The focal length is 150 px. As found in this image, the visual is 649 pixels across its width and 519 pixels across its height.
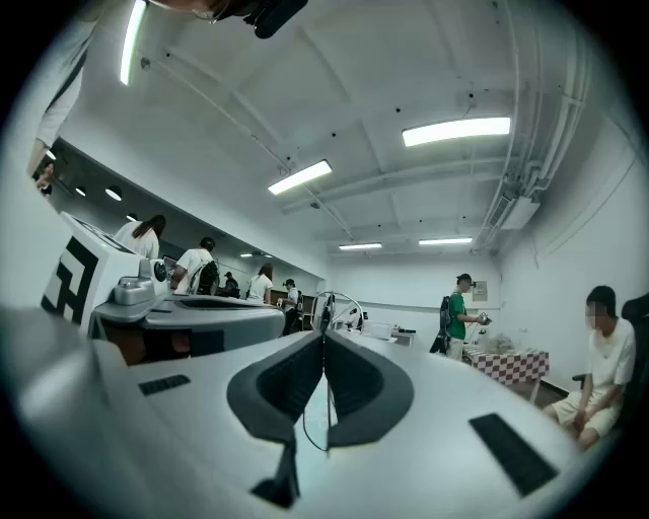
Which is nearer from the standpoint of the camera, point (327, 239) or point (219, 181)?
point (219, 181)

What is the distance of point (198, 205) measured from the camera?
2.26 meters

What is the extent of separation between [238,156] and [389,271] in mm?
4950

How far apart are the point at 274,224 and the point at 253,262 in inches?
105.37

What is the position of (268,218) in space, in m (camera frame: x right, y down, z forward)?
(-1.360, -0.965, 3.585)

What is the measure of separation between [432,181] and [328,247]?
3.87 meters

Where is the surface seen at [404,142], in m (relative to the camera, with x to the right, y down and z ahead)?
(1.286, -1.844, 1.941)

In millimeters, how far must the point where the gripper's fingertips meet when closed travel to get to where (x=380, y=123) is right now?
2794

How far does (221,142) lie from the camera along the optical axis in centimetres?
227.5

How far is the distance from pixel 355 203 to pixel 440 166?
75.92 inches

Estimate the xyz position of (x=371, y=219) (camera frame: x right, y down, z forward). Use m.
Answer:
(1.256, -1.001, 3.845)

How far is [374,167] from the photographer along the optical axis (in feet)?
8.38

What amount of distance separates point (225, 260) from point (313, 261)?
3088 millimetres

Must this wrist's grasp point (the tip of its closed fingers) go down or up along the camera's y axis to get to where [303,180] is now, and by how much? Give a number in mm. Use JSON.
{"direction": "up", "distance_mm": 1205}

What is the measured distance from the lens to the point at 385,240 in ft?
14.23

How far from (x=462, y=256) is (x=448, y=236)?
103.1cm

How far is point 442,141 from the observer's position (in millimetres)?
1670

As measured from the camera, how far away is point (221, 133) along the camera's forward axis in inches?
82.30

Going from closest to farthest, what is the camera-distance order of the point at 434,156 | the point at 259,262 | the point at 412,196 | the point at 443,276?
the point at 434,156
the point at 412,196
the point at 443,276
the point at 259,262

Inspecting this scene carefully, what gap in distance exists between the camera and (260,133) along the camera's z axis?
2.25m

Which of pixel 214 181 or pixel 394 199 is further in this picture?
pixel 394 199

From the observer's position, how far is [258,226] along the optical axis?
336.1cm

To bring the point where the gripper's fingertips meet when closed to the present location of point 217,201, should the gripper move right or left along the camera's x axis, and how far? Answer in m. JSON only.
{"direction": "left", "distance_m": 2.071}

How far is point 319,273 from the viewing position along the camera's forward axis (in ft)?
17.23

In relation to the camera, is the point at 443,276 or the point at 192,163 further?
the point at 443,276

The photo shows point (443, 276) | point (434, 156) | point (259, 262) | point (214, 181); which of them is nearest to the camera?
point (434, 156)

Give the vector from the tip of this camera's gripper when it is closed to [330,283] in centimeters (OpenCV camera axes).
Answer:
(24.0, 87.5, 536.2)
